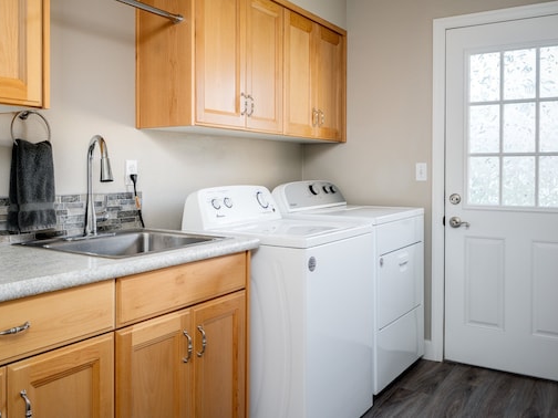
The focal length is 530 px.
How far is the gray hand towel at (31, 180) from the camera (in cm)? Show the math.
Endpoints: (29, 141), (29, 232)
Real span ≈ 32.7 cm
Apparent span = 232 − 141 = 91 px
Depth = focal length × real span ÷ apparent span = 530 × 32.7 ÷ 91 = 190.5 cm
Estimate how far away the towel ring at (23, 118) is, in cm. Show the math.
Endpoints: (9, 127), (50, 127)
Real span ≈ 15.2 cm
Apparent span = 50 − 9 = 41 px
Depth = focal length × real span ÷ apparent span = 530 × 15.2 ÷ 41 = 196.5 cm
